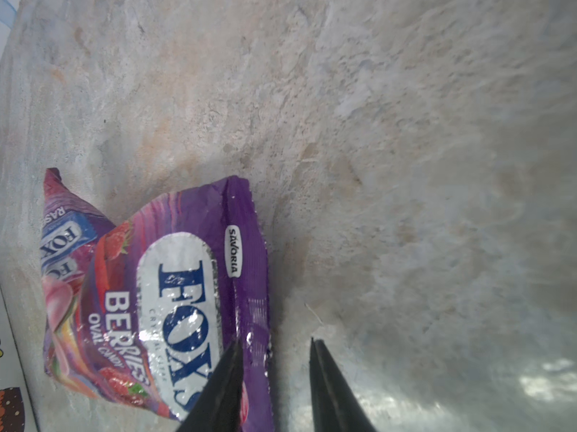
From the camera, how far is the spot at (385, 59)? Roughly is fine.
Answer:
0.09 metres
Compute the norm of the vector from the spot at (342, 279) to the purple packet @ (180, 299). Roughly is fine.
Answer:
0.07 metres
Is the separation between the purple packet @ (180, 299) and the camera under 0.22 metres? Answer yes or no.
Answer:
yes
